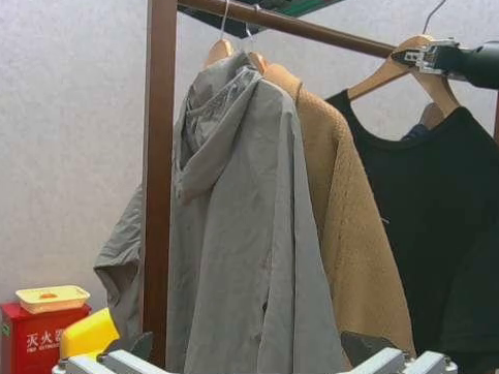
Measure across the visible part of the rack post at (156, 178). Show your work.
Physical size ≈ 4.5 cm
Edges: (143, 178), (171, 179)
Apparent size = sqrt((171 - 143)^2 + (179 - 178)^2) = 28 px
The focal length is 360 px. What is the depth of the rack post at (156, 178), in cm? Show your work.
Depth = focal length * physical size / apparent size = 360 * 4.5 / 28 = 57.9 cm
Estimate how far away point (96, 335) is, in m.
1.477
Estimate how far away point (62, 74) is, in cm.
165.0
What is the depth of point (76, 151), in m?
1.710
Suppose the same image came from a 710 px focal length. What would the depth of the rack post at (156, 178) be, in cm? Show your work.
Depth = focal length * physical size / apparent size = 710 * 4.5 / 28 = 114.1 cm
